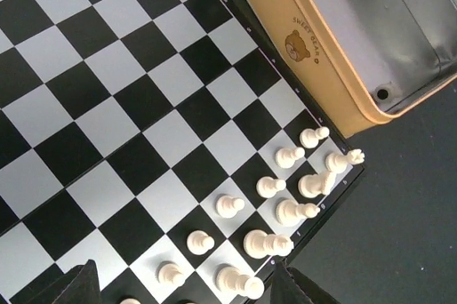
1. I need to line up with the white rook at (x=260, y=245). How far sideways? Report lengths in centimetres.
right 4.9
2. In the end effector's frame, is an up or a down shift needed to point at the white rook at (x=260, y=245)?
down
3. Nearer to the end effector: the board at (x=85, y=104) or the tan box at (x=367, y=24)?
board
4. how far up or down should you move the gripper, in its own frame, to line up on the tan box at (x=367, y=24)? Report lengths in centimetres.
up 4.8
